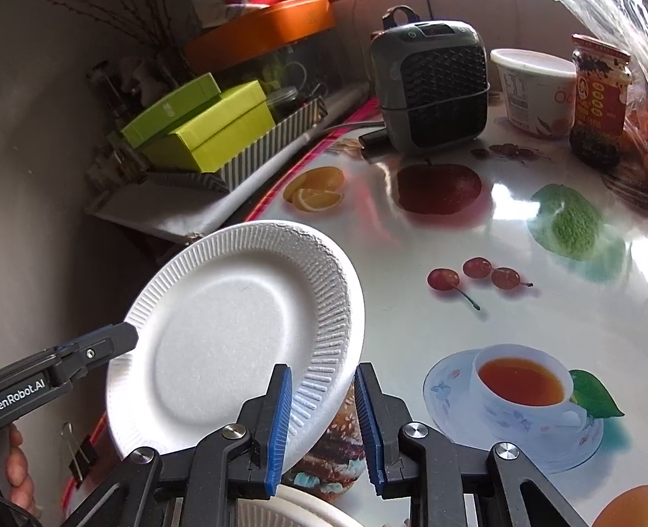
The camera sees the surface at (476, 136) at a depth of 27.6 centimeters.
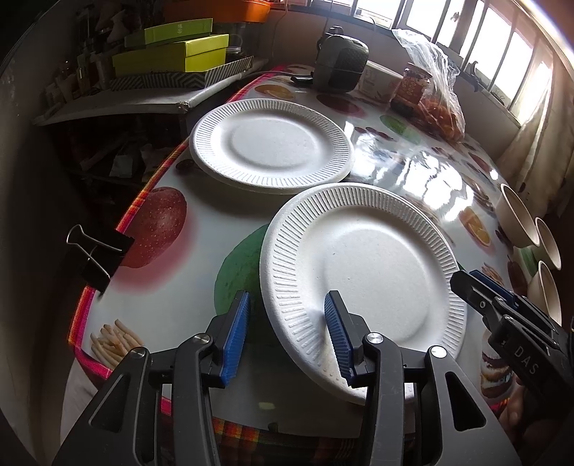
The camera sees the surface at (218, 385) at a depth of 6.5 centimeters.
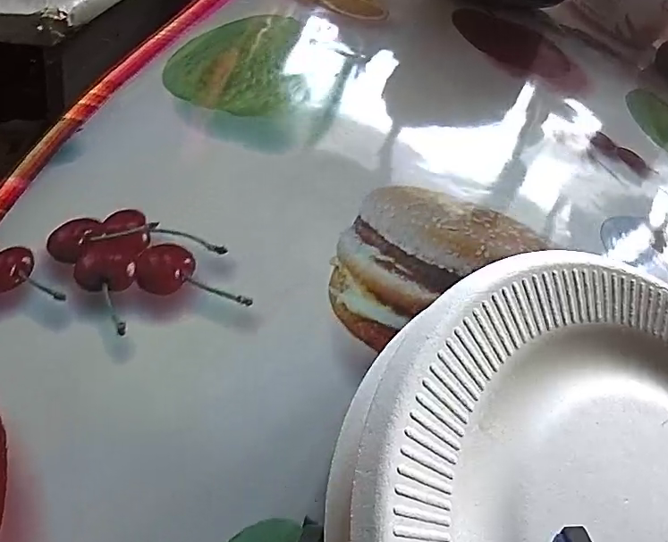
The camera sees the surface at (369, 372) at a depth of 12.4 centimeters.
